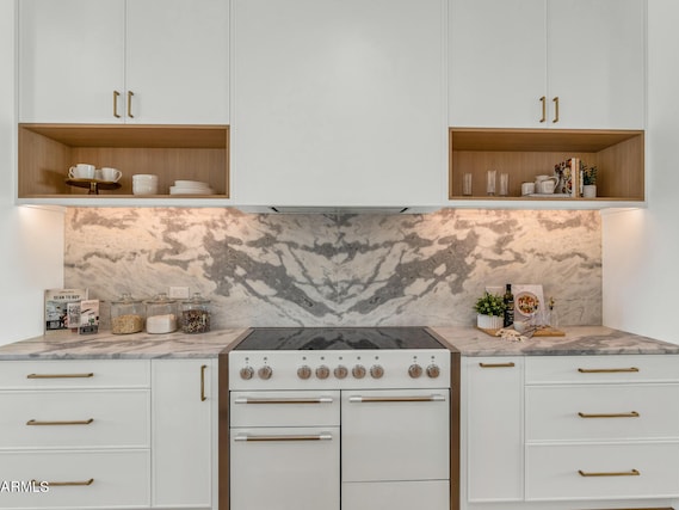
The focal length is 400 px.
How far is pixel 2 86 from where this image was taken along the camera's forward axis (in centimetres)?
190

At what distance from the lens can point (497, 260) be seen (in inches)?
95.4

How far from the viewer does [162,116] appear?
77.7 inches

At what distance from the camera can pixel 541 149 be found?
237cm

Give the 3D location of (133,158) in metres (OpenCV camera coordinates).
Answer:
(-1.20, -0.56, 2.35)

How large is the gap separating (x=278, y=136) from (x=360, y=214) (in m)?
0.70

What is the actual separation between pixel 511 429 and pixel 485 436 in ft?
0.41

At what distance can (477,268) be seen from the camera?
2421 millimetres

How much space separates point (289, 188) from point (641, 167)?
180cm

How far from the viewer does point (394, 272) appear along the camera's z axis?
2.41 metres

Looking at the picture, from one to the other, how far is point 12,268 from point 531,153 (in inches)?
113

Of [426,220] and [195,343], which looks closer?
[195,343]

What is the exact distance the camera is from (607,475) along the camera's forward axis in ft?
6.01

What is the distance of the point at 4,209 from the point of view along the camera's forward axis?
75.6 inches

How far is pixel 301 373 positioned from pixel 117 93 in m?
1.60

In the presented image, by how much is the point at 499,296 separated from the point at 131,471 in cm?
206

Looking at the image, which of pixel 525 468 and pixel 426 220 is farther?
pixel 426 220

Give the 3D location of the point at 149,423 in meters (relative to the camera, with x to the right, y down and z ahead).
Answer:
(-0.84, 0.75, 1.78)

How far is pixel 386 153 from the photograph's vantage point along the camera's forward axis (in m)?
1.97

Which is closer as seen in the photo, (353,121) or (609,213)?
(353,121)

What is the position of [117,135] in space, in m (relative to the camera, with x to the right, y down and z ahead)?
(-1.17, -0.63, 2.13)
